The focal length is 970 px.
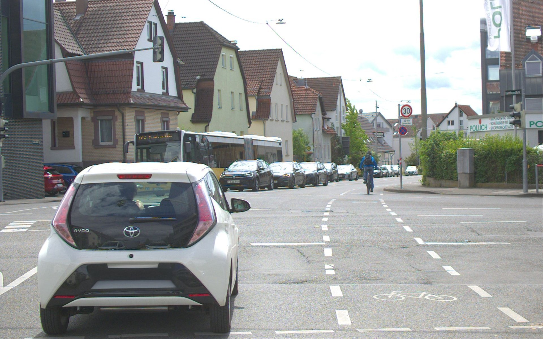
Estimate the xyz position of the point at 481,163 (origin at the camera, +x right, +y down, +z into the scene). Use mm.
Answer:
(8451, -115, 38598)

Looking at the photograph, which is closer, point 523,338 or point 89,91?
point 523,338

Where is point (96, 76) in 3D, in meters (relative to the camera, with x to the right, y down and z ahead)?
(-9.46, -4.82, 52.72)

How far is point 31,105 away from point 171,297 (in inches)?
1404

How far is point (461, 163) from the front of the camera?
40558 mm

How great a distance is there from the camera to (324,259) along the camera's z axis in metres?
14.5

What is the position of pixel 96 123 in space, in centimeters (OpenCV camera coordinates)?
(-945, -234, 5276)

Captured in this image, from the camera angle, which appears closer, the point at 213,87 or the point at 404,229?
the point at 404,229

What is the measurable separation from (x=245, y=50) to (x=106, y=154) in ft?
69.7

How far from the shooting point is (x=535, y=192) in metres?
34.3

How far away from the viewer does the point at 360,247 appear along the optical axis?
16.2 metres

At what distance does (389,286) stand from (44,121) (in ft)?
112

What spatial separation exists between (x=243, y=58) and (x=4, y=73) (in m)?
32.0

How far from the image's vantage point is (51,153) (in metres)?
44.2

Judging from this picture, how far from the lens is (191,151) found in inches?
1729

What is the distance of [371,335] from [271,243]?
26.3 feet

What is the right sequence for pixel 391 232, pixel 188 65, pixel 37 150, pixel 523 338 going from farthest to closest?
pixel 188 65 > pixel 37 150 > pixel 391 232 > pixel 523 338

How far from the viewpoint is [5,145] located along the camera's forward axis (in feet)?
123

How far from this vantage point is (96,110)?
5224cm

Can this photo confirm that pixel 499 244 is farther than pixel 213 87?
No

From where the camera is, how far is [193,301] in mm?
7614

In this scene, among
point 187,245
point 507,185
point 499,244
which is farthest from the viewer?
point 507,185

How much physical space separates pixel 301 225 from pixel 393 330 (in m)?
11.2
